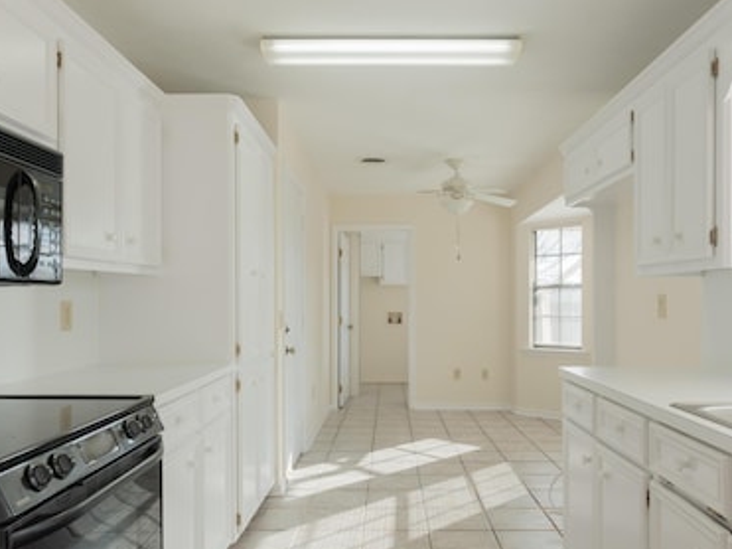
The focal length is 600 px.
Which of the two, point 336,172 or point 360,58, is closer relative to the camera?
point 360,58

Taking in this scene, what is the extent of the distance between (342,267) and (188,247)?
4432 millimetres

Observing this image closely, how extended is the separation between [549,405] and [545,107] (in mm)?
3378

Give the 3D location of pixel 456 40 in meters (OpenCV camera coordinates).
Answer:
(0.44, -1.12, 2.99)

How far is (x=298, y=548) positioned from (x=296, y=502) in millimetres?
704

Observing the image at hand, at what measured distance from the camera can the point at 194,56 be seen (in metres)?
3.27

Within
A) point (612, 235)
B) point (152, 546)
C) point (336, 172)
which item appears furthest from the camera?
point (336, 172)

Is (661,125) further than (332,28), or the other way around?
(332,28)

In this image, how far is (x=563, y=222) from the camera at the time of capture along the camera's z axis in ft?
20.4

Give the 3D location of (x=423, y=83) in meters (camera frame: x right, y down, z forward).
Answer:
(0.34, -1.10, 3.60)

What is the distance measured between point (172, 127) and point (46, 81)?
952 mm

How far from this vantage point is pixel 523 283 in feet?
21.4

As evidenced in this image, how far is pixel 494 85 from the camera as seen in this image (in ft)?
11.9

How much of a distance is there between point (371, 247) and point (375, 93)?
5.24 metres

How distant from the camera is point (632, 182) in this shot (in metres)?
2.69

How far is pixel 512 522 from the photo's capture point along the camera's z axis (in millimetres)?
3238

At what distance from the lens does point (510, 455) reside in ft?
15.4

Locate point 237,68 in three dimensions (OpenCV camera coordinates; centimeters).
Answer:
(-70, -112, 342)

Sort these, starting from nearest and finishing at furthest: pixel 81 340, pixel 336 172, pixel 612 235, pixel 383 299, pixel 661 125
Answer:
1. pixel 661 125
2. pixel 81 340
3. pixel 612 235
4. pixel 336 172
5. pixel 383 299

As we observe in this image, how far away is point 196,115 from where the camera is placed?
115 inches

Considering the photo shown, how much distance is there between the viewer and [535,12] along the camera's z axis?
108 inches

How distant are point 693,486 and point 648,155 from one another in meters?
1.39
